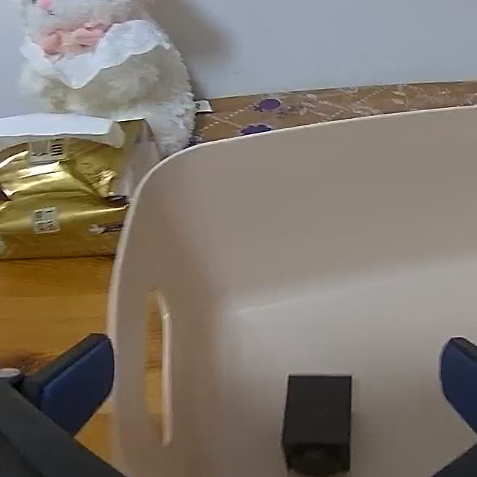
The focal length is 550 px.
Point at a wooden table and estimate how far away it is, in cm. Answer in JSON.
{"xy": [39, 313], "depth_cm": 34.7}
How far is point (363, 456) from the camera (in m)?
0.252
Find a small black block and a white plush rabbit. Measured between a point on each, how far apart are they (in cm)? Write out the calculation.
Small black block: at (317, 422), depth ≈ 23.5 cm
White plush rabbit: at (101, 28), depth ≈ 40.5 cm
Offset in the image plane ≈ 29.4 cm
Depth offset = 40.5 - 23.5 = 17.0 cm
Straight-line distance = sqrt(offset in the image plane^2 + depth offset^2) = sqrt(29.4^2 + 17.0^2) = 34.0 cm
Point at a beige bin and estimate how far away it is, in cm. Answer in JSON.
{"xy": [425, 145], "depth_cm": 29.2}
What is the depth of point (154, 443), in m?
0.181
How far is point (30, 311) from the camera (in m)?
0.349
